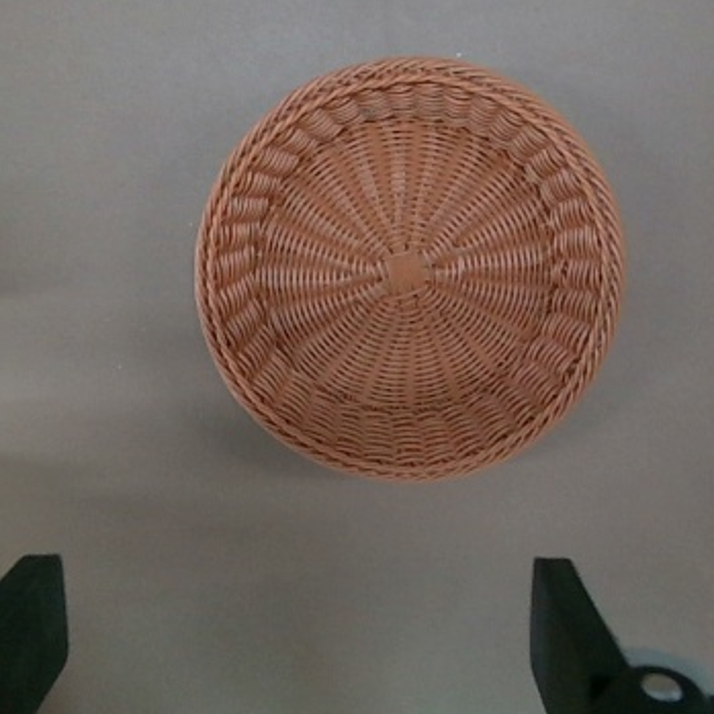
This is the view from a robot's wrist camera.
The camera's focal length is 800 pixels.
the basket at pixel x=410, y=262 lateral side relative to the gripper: right
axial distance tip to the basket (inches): 16.9
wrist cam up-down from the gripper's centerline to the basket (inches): up by 0.8
